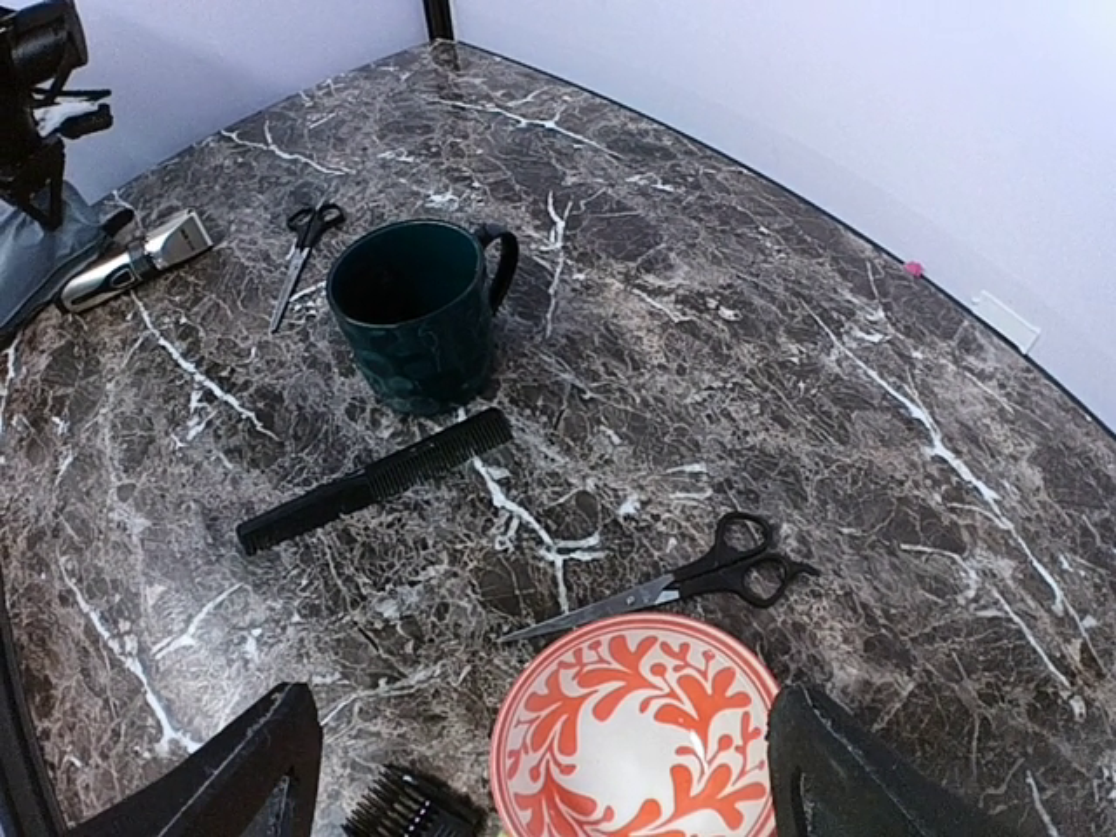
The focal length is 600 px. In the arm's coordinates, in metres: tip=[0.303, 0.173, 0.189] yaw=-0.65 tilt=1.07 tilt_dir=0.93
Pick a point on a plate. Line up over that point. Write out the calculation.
Plate: pixel (630, 733)
Going straight down, the gripper lands at: (554, 765)
Gap right in the image ≈ 0.033 m
Gap up in the image ≈ 0.014 m
Image right, in the arm's axes = (cos(yaw), sin(yaw)) = (cos(-0.65), sin(-0.65)) = (0.796, -0.605)
Image up, in the arm's axes = (-sin(yaw), cos(yaw)) = (0.605, 0.796)
Move = gap right · image right + gap up · image up = 0.033 · (0.796, -0.605) + 0.014 · (0.605, 0.796) = (0.035, -0.009) m
New position = tip + move = (0.303, 0.173) + (0.035, -0.009) = (0.338, 0.164) m
Distance to move = √(0.035² + (-0.009)²) = 0.036 m
Already lined up (within 0.02 m)? 0.036 ≥ 0.02, so no
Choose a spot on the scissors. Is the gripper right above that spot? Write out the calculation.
Scissors: pixel (741, 565)
Going straight down, the gripper lands at: (554, 765)
Gap right in the image ≈ 0.096 m
Gap up in the image ≈ 0.095 m
Image right, in the arm's axes = (cos(yaw), sin(yaw)) = (cos(-0.65), sin(-0.65)) = (0.796, -0.605)
Image up, in the arm's axes = (-sin(yaw), cos(yaw)) = (0.605, 0.796)
Move = gap right · image right + gap up · image up = 0.096 · (0.796, -0.605) + 0.095 · (0.605, 0.796) = (0.134, 0.018) m
New position = tip + move = (0.303, 0.173) + (0.134, 0.018) = (0.437, 0.191) m
Distance to move = √(0.134² + 0.018²) = 0.135 m
Lined up (within 0.02 m)? 0.135 ≥ 0.02, so no
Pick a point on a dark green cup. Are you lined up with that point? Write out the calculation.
Dark green cup: pixel (412, 297)
Going straight down, the gripper lands at: (554, 765)
Gap right in the image ≈ -0.086 m
Gap up in the image ≈ 0.267 m
Image right, in the arm's axes = (cos(yaw), sin(yaw)) = (cos(-0.65), sin(-0.65)) = (0.796, -0.605)
Image up, in the arm's axes = (-sin(yaw), cos(yaw)) = (0.605, 0.796)
Move = gap right · image right + gap up · image up = -0.086 · (0.796, -0.605) + 0.267 · (0.605, 0.796) = (0.093, 0.265) m
New position = tip + move = (0.303, 0.173) + (0.093, 0.265) = (0.396, 0.438) m
Distance to move = √(0.093² + 0.265²) = 0.281 m
Lined up (within 0.02 m)? 0.281 ≥ 0.02, so no
